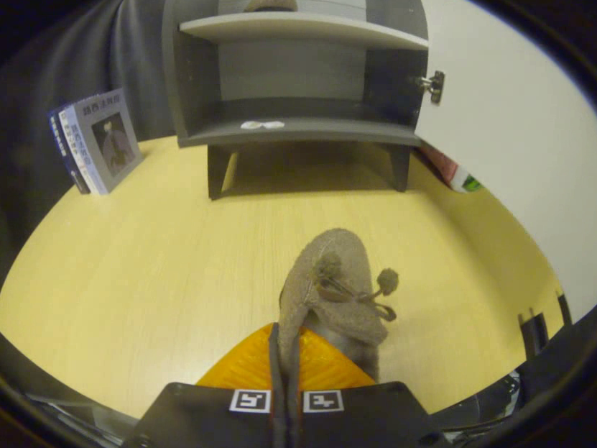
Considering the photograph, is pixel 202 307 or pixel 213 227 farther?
pixel 213 227

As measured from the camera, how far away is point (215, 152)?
32.8 centimetres

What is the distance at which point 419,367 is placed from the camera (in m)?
0.170

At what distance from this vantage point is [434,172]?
460 millimetres

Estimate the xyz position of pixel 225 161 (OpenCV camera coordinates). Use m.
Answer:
(-0.117, -0.118, 0.357)

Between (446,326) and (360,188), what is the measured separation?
276 millimetres

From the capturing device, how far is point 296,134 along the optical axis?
280 millimetres

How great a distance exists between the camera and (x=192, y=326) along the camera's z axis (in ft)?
0.658

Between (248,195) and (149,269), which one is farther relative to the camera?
(248,195)

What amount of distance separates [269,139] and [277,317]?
0.238 meters

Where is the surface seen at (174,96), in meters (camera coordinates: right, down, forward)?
(-0.144, -0.179, 0.213)

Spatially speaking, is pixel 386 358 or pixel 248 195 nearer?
pixel 386 358

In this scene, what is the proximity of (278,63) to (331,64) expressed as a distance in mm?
120

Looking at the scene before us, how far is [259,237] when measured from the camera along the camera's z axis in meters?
0.295

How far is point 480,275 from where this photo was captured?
0.842 ft

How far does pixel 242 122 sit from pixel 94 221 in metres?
0.333

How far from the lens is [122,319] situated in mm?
191
